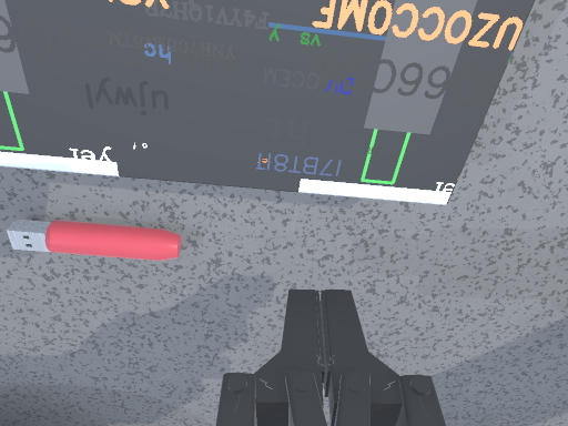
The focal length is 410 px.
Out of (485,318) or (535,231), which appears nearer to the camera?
(535,231)

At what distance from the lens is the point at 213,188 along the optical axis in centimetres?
13.1

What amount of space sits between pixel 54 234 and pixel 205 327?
2.84 inches

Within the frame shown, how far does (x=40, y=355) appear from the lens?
0.183 m

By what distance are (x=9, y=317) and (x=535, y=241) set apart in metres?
0.207

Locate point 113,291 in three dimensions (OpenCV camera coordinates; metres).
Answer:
(-0.067, 0.031, 0.159)

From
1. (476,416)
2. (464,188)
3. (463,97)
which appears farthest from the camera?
(476,416)

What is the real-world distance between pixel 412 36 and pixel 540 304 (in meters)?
0.138

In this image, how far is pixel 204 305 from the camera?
16.4 cm

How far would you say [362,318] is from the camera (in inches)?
6.72

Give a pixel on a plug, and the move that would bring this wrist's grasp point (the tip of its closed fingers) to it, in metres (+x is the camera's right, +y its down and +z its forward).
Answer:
(94, 240), offset (-0.072, -0.019, 0.006)

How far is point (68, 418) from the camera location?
216 mm

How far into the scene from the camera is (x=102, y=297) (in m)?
0.161

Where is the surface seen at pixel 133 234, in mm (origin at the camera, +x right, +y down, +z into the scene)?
(-49, 7, 133)

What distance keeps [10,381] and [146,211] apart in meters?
0.131

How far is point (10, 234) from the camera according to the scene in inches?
5.10

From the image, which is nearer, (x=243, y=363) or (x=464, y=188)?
(x=464, y=188)

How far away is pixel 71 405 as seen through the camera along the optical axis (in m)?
0.208
